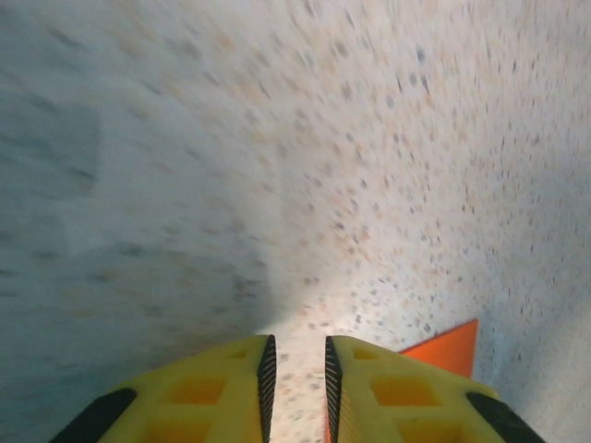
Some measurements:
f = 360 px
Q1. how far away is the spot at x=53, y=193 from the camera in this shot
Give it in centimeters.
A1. About 6.6 centimeters from the camera.

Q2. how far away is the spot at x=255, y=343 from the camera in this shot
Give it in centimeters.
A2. About 8.2 centimeters from the camera.

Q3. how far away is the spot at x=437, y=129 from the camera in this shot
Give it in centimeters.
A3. About 13.4 centimeters from the camera.

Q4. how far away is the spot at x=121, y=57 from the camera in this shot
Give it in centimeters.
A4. About 7.0 centimeters from the camera.

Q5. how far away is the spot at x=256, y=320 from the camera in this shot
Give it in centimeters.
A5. About 9.7 centimeters from the camera.

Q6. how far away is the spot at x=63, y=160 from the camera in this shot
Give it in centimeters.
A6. About 6.6 centimeters from the camera.

